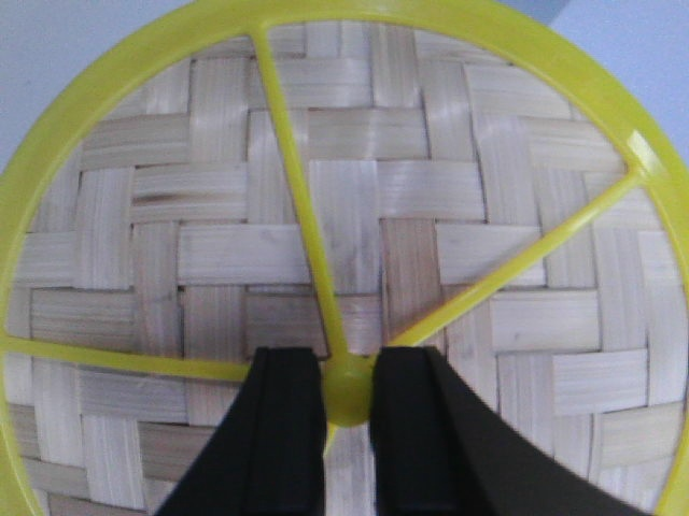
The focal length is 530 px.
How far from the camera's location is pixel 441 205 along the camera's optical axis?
13.0cm

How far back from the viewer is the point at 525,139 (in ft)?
0.45

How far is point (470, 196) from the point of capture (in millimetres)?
132

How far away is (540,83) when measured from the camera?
142 millimetres

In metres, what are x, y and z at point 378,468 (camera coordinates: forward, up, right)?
(0.088, -0.037, 0.006)

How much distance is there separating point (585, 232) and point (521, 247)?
18 millimetres

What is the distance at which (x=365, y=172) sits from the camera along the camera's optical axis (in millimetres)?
129

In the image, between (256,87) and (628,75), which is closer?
(256,87)

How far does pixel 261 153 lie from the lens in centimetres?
13.0

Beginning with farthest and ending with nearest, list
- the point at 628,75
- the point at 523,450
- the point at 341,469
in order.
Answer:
the point at 628,75 > the point at 341,469 > the point at 523,450

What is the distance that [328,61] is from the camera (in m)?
0.14

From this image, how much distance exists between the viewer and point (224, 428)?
85 millimetres

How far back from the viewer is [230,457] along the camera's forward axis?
7.9 cm

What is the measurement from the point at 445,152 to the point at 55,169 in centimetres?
9.8

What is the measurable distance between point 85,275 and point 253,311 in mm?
42

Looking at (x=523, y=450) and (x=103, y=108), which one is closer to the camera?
(x=523, y=450)

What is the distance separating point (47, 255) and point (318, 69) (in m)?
0.08

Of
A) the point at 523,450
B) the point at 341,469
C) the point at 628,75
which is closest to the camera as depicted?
the point at 523,450

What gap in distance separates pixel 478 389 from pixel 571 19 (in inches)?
11.43

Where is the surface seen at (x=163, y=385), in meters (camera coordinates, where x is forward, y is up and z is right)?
(0.124, -0.032, -0.041)

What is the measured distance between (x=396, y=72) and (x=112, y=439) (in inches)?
4.45

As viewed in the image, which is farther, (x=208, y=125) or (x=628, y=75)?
(x=628, y=75)

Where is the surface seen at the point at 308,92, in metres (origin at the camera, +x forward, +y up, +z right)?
(0.133, 0.038, -0.008)
